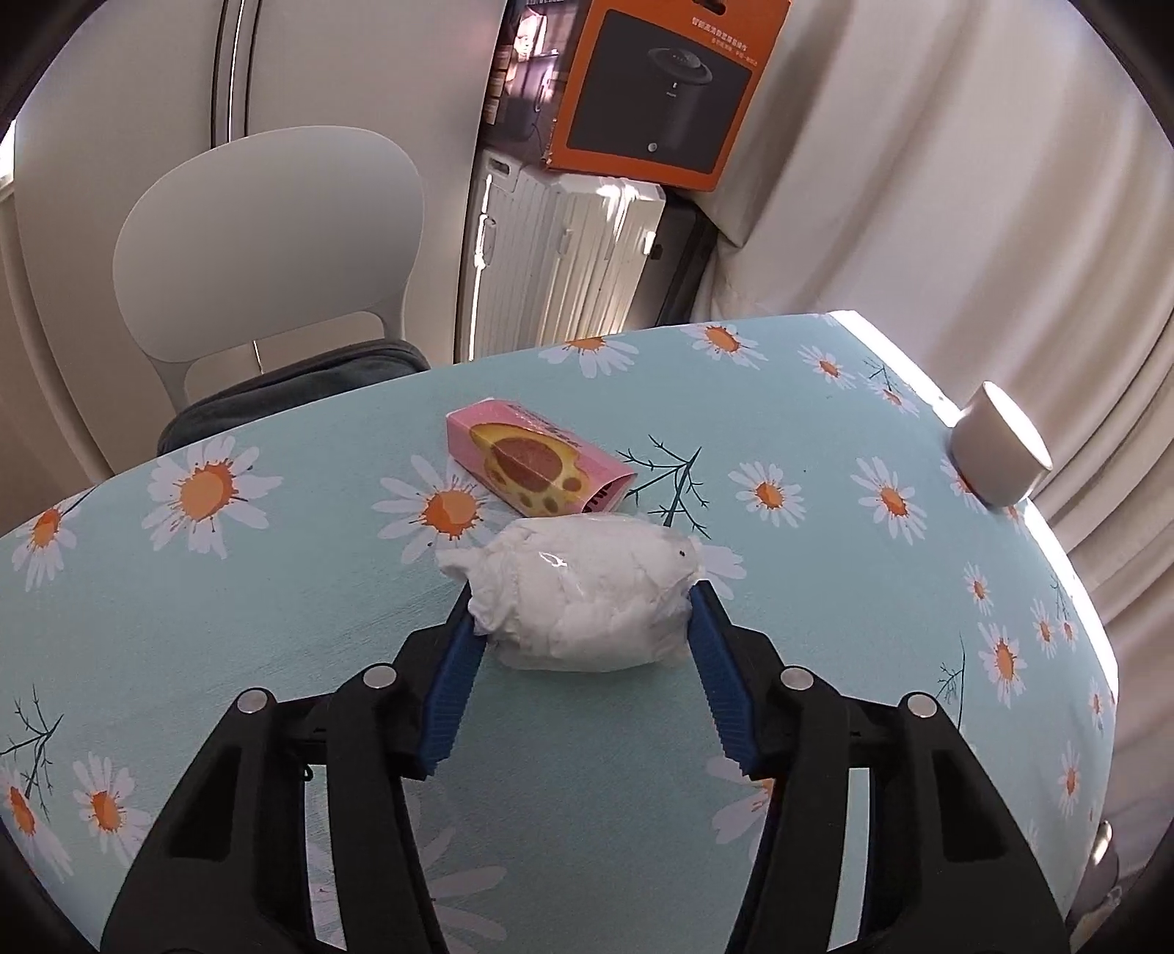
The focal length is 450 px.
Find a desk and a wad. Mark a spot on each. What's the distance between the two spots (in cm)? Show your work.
Desk: pixel (221, 624), depth ≈ 10.5 cm
Wad: pixel (580, 591), depth ≈ 11.0 cm
Offset in the image plane ≈ 11.8 cm
Depth offset = 11.0 - 10.5 = 0.5 cm
Distance = sqrt(offset in the image plane^2 + depth offset^2) = sqrt(11.8^2 + 0.5^2) = 11.8 cm
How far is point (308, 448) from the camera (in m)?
0.16
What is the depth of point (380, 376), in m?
0.56
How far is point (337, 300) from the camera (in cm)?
47.8
